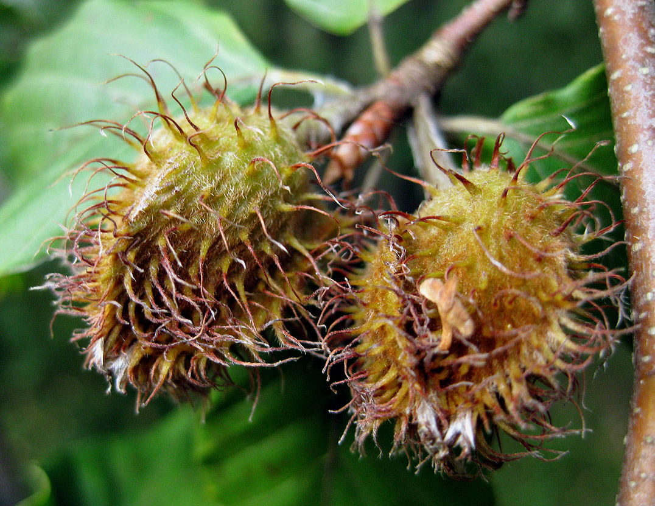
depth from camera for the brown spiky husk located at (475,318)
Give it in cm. 5.3 centimeters
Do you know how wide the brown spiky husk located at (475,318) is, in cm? 1.8 centimeters
